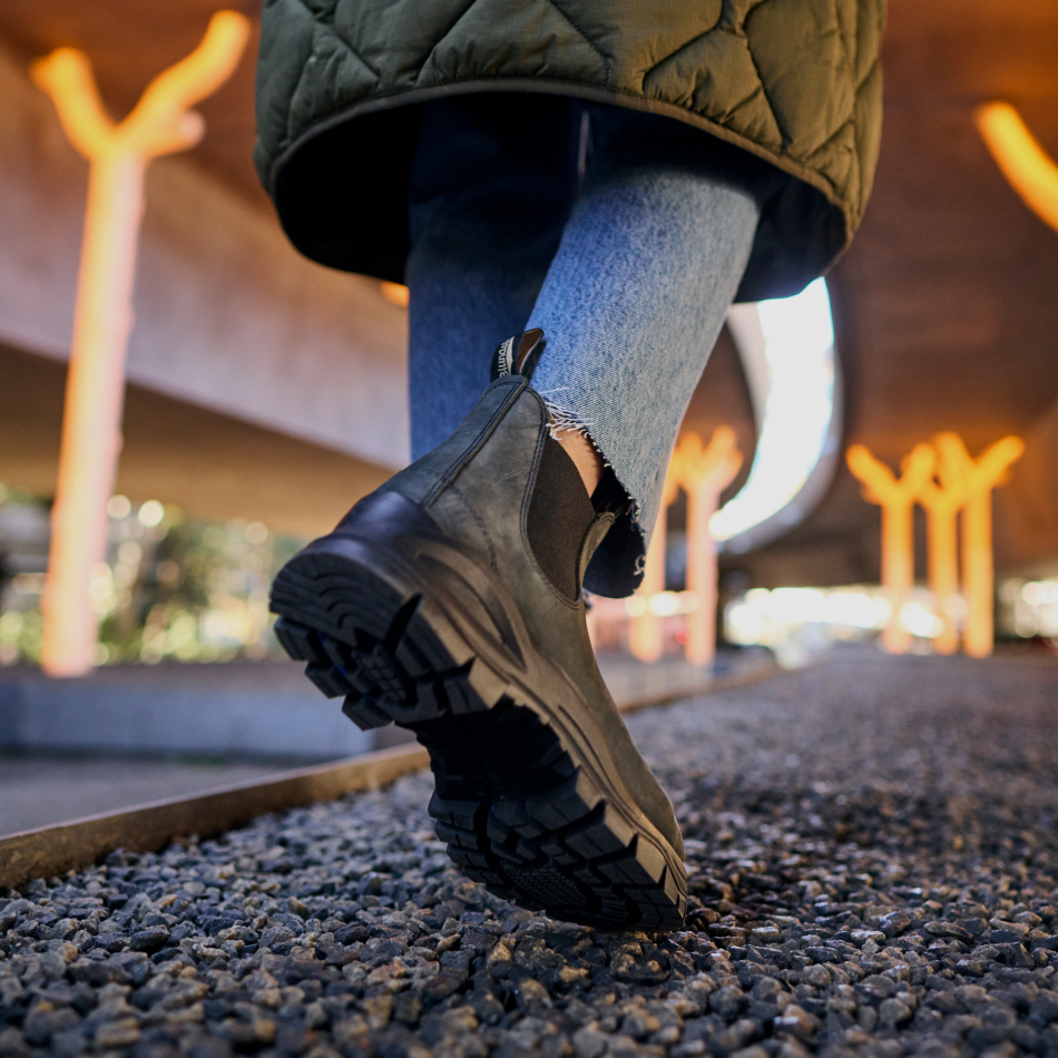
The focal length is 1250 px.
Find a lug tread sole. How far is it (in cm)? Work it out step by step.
Pixel: (476, 750)
Edge pixels: (289, 562), (649, 927)
Apparent size = sqrt((649 - 289)^2 + (927 - 562)^2) = 513 px
Real size: about 24.0 cm
Distance = focal length * real size / apparent size = 1250 * 24.0 / 513 = 58.5 cm
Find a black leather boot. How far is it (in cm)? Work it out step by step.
Pixel: (495, 665)
Edge pixels: (414, 464), (606, 928)
Apparent size = sqrt((606 - 414)^2 + (928 - 464)^2) = 502 px
Real size: about 23.8 cm
Distance = focal length * real size / apparent size = 1250 * 23.8 / 502 = 59.3 cm
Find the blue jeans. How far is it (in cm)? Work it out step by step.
Pixel: (576, 273)
Edge pixels: (536, 99), (634, 585)
Apparent size = sqrt((634 - 536)^2 + (585 - 99)^2) = 496 px
Real size: about 28.4 cm
Distance = focal length * real size / apparent size = 1250 * 28.4 / 496 = 71.6 cm
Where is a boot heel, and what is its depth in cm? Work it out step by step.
Pixel: (376, 644)
Edge pixels: (276, 581), (488, 708)
Apparent size = sqrt((488 - 276)^2 + (708 - 581)^2) = 247 px
Real size: about 11.0 cm
Distance = focal length * real size / apparent size = 1250 * 11.0 / 247 = 55.7 cm
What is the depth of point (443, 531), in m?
0.580
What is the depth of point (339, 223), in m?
0.878
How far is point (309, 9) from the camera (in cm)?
75.4
